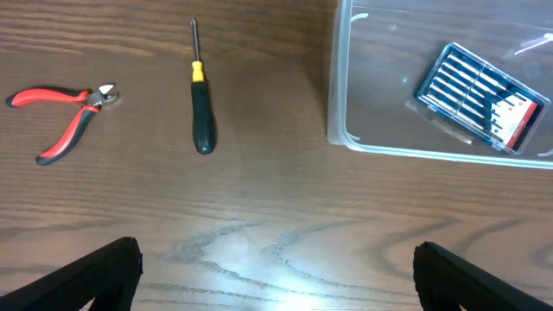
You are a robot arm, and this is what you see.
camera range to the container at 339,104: 32 centimeters
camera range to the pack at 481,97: 32 centimeters
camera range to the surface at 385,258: 32 centimeters
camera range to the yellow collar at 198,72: 31 centimeters
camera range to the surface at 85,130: 30 centimeters
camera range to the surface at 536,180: 33 centimeters
